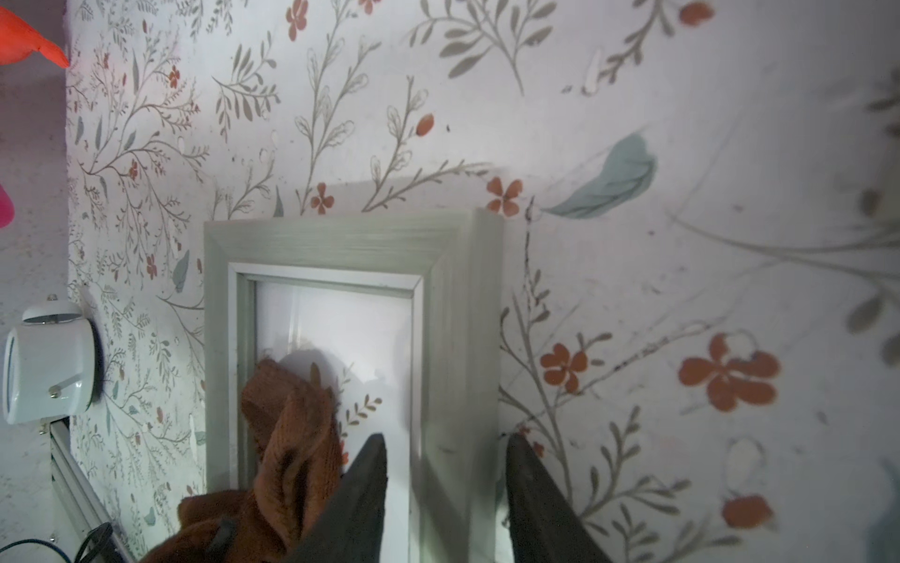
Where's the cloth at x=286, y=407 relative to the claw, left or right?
left
